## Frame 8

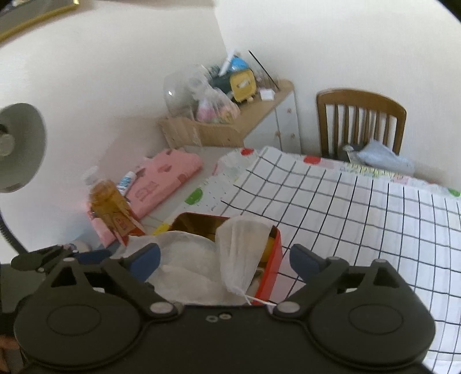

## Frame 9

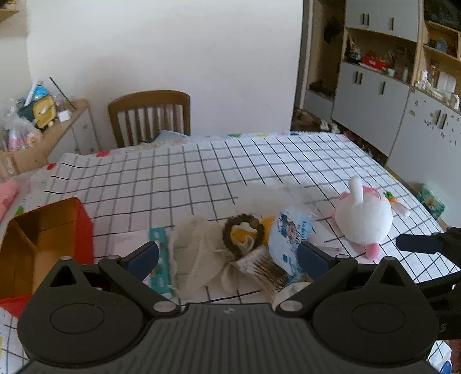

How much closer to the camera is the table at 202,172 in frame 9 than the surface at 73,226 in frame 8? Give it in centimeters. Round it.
10 cm
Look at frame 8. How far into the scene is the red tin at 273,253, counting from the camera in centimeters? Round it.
27 cm
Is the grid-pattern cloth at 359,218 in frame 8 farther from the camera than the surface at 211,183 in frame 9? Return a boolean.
False
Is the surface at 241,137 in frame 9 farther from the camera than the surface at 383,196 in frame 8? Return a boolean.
True
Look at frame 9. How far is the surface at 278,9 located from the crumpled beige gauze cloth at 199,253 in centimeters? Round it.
134 cm
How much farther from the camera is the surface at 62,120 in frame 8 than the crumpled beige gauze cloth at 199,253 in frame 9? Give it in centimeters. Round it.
21 cm
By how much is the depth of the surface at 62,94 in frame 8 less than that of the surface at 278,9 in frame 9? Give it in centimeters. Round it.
45 cm
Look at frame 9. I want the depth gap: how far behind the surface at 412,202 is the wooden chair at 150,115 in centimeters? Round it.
67 cm
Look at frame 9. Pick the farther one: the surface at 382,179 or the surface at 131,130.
The surface at 131,130
